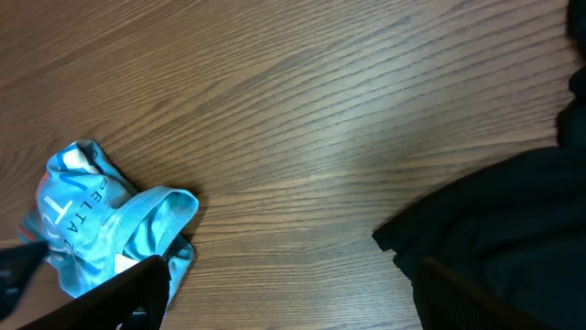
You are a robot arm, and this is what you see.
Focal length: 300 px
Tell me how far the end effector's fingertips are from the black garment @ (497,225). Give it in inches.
9.1 inches
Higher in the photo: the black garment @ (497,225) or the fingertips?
the black garment @ (497,225)
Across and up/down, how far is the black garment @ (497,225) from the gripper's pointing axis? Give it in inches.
right 6.8 inches, down 3.1 inches
